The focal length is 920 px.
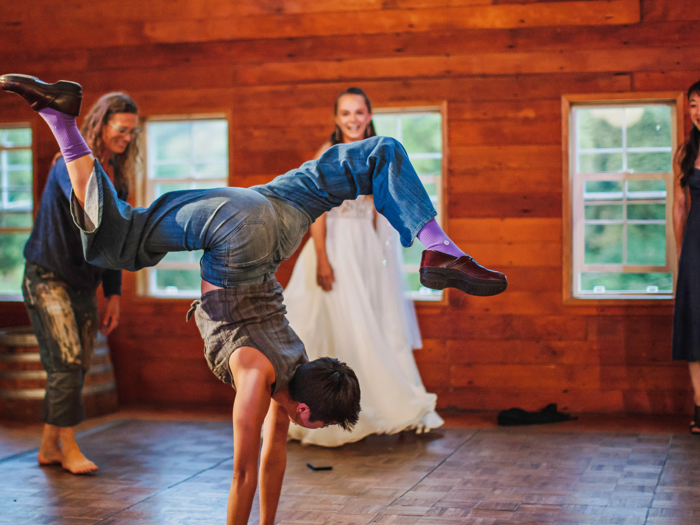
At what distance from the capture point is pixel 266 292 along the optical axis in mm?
3009

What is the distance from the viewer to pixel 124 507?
3679mm

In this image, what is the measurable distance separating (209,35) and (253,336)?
388 centimetres

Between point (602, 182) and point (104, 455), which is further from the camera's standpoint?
point (602, 182)

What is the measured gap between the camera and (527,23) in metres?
5.90

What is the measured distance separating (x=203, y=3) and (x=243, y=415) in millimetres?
4238

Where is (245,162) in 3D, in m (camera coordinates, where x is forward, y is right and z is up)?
(6.24, -0.71, 0.68)

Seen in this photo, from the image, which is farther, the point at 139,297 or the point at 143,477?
the point at 139,297

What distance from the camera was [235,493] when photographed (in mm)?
2782

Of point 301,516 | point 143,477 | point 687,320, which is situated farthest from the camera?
point 687,320

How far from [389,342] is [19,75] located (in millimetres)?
2967

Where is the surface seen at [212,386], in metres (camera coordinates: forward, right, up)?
(6.32, -0.95, -0.86)

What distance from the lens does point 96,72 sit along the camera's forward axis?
21.1 feet

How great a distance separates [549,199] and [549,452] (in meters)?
1.80

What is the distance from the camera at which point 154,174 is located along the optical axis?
6.52 metres

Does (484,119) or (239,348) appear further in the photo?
(484,119)

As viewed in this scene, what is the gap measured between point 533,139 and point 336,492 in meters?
2.93

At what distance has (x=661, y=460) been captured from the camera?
4.49m

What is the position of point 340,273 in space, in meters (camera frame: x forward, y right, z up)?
(5.09, -0.05, -0.06)

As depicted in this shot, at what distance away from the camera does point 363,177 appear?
2843 millimetres

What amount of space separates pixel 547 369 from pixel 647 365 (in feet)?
1.98

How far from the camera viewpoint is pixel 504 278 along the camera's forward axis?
282 centimetres

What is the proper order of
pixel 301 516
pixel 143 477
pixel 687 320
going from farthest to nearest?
pixel 687 320
pixel 143 477
pixel 301 516
